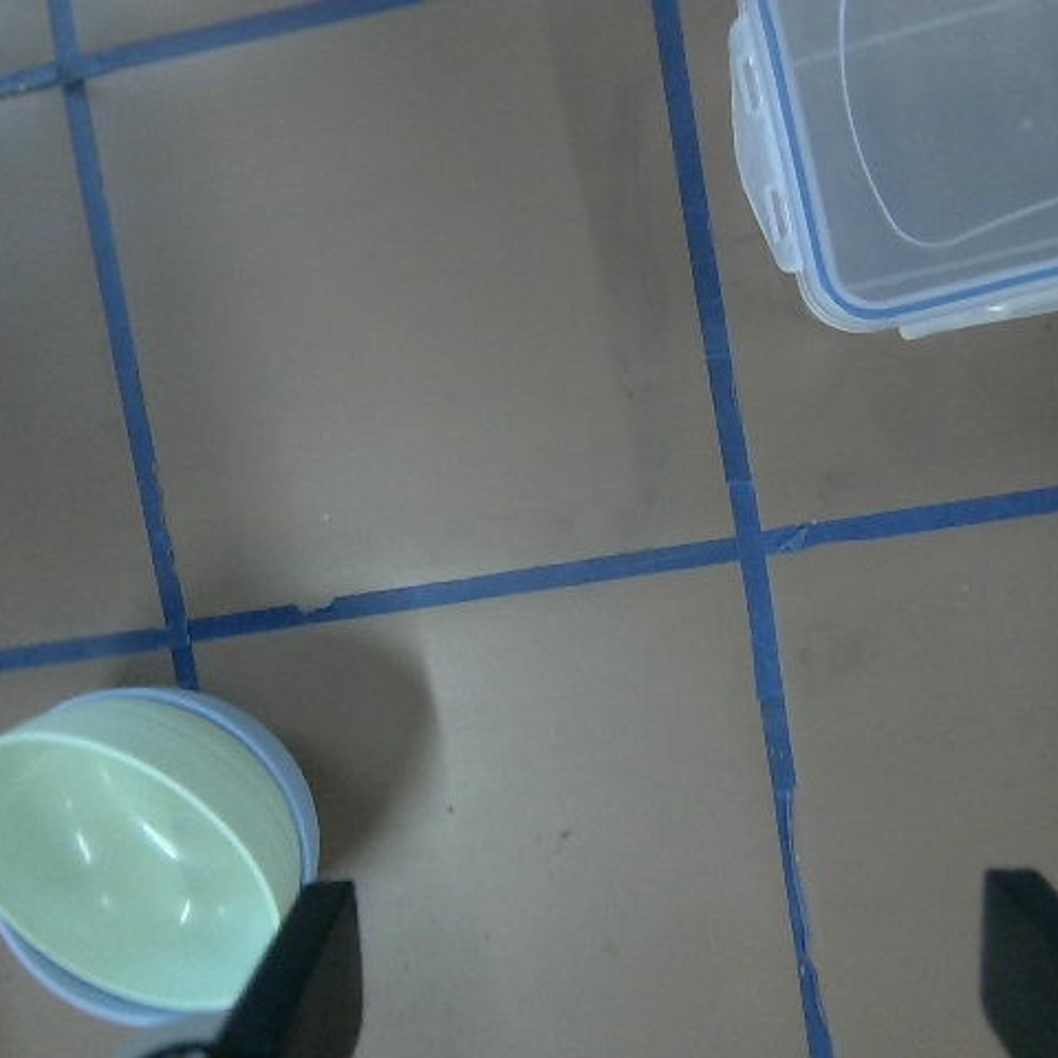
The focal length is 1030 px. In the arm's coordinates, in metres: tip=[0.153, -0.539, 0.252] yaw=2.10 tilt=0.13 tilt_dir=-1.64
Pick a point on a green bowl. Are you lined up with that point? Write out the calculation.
Green bowl: at (126, 836)
Going straight down, the gripper lands at: (689, 645)
Gap right in the image ~ -0.231 m
Gap up in the image ~ -0.074 m
Image right, in the arm's axes = (cos(yaw), sin(yaw)) = (cos(2.10), sin(2.10)) = (-0.505, 0.863)
Image up, in the arm's axes = (-sin(yaw), cos(yaw)) = (-0.863, -0.505)
Move = gap right * image right + gap up * image up = -0.231 * (-0.505, 0.863) + (-0.074) * (-0.863, -0.505) = (0.181, -0.162) m
Goal = tip + move = (0.153, -0.539) + (0.181, -0.162) = (0.334, -0.701) m
Distance to move = sqrt(0.181**2 + (-0.162)**2) = 0.243 m
Lined up (within 0.02 m)? 0.243 >= 0.02, so no
